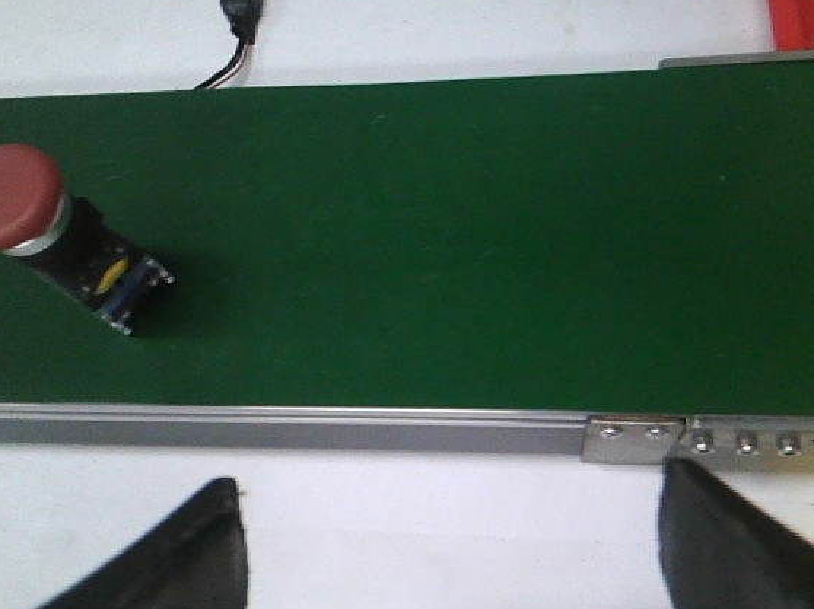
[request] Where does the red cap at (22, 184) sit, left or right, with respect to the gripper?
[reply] left
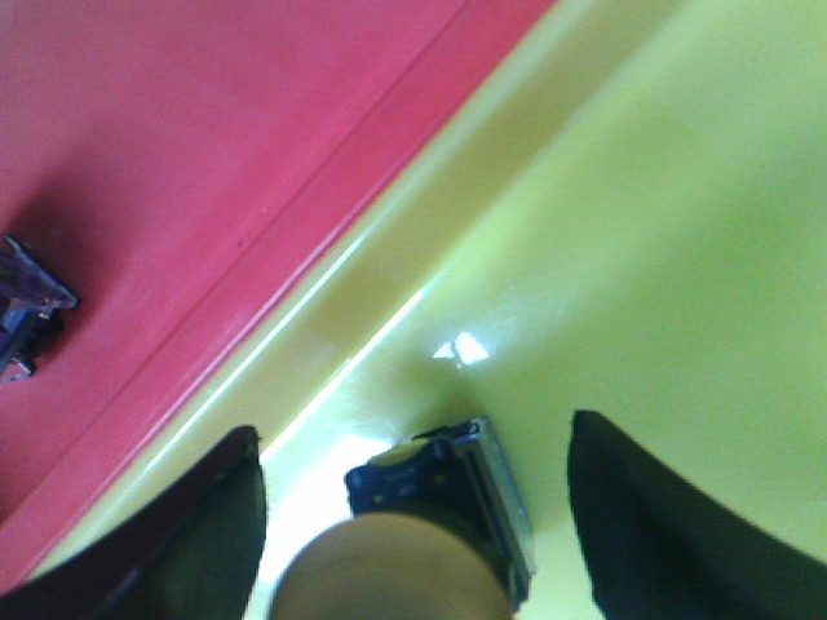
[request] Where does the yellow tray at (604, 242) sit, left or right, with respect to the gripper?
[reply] right
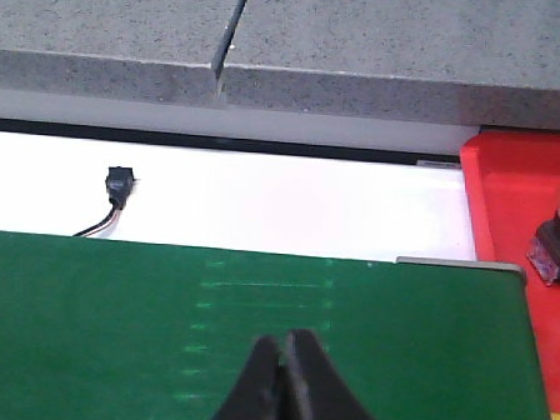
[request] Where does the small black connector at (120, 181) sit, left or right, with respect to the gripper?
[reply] left
